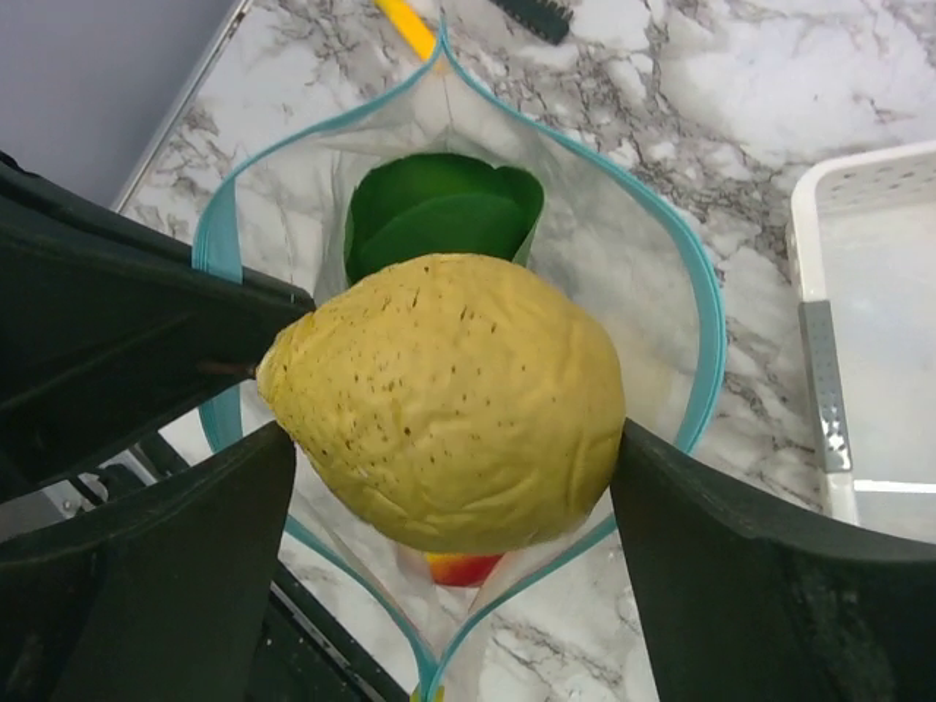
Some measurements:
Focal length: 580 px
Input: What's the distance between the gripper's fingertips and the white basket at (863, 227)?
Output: about 31.1 centimeters
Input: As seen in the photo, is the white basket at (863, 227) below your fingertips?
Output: no
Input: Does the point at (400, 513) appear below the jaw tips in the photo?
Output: yes
